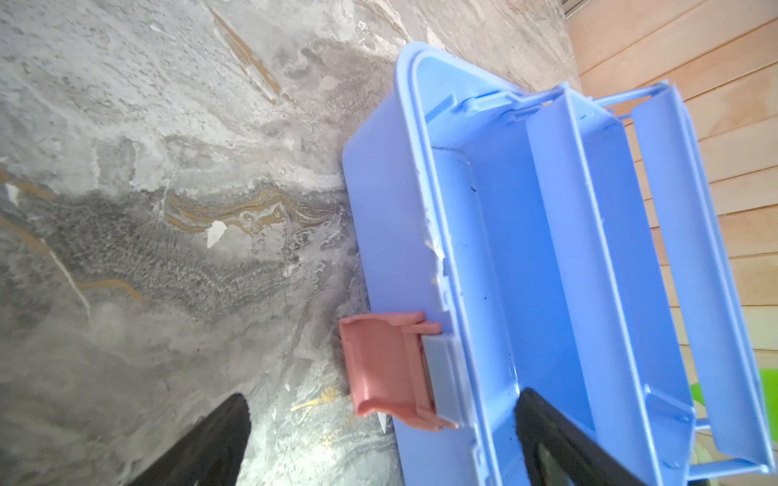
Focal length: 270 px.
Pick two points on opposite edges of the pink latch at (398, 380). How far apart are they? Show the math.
True size ≈ 4.9 cm
Edges: (387, 312), (406, 424)
Size in pixels = √((406 - 387)² + (424 - 312)²) = 114 px
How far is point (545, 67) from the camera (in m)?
0.417
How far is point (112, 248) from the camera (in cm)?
10.9
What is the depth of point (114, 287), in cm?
10.8
